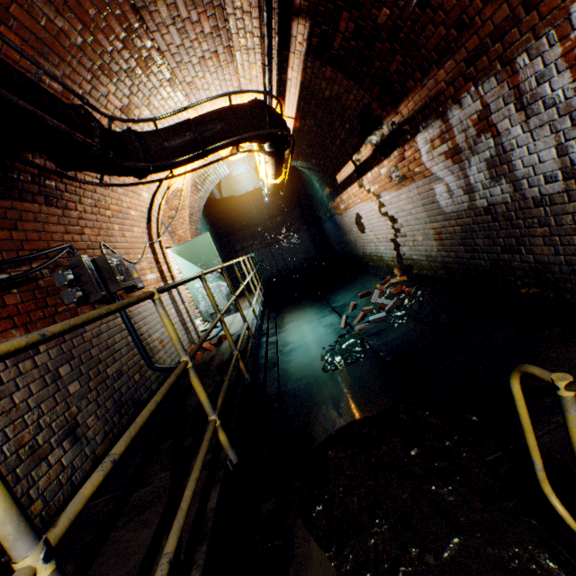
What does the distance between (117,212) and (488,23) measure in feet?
15.6

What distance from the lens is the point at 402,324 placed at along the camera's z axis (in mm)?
4836

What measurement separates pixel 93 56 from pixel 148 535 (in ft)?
13.6

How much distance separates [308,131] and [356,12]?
334 cm

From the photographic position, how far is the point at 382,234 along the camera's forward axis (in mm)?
6336

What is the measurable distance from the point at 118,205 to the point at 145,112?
139 cm

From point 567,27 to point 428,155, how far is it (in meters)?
1.87

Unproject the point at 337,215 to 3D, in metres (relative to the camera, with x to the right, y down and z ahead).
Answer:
(1.61, -2.33, 9.28)

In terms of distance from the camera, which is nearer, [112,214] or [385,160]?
[112,214]

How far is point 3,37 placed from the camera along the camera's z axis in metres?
1.81

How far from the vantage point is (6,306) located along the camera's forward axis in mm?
2352

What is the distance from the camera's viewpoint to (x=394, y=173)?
468 centimetres

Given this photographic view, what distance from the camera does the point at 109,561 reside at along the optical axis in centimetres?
153

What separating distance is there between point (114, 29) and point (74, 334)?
3.10 metres

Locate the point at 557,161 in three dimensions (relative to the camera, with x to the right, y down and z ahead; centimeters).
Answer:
(213, -100, 228)

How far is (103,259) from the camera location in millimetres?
3572

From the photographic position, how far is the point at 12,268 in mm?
2500

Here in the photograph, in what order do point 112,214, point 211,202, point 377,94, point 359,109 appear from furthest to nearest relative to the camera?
point 211,202, point 359,109, point 112,214, point 377,94

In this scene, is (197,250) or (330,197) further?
(330,197)

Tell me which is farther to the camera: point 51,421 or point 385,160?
point 385,160

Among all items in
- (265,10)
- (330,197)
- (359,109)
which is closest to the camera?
(265,10)

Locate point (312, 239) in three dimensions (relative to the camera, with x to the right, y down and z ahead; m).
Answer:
(1.20, -2.34, 14.00)

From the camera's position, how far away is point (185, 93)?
4230 mm
